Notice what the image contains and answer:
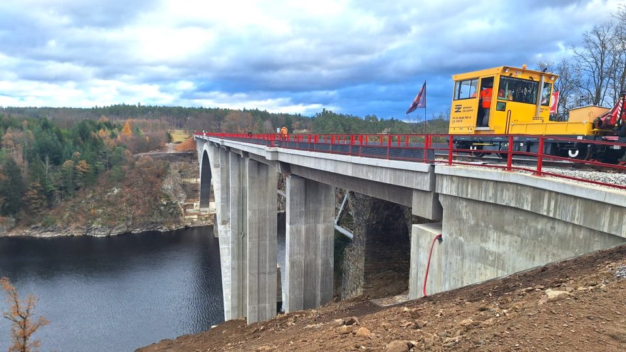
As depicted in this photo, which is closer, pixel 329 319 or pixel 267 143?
pixel 329 319

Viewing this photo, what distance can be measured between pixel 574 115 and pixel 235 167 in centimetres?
2645

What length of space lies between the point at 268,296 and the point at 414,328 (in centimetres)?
2189

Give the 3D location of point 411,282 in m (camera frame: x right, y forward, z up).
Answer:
(2.29, 8.61, -2.47)

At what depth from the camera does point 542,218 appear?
5953 millimetres

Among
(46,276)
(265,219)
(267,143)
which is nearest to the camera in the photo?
(267,143)

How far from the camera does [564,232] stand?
5.70m

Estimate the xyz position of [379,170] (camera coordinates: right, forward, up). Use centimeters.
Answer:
(185, 1041, 16)

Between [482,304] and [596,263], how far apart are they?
65.4 inches

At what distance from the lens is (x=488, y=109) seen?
12.2 meters

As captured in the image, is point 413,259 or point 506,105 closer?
point 413,259

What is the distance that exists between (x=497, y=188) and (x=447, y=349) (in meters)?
3.16

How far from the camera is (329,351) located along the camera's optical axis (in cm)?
625

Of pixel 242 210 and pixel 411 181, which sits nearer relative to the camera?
pixel 411 181

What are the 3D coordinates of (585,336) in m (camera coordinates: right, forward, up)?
(3.05, 4.16, -1.79)

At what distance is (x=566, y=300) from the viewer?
15.9 ft

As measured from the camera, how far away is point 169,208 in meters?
73.4

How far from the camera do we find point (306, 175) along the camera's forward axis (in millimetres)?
16609

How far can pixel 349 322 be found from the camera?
753cm

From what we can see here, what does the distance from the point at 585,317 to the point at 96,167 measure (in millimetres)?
87526

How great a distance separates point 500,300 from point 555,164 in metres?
5.93

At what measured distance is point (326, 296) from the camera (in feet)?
63.4

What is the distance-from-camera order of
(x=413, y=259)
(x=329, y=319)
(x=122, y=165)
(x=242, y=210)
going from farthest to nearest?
(x=122, y=165)
(x=242, y=210)
(x=329, y=319)
(x=413, y=259)
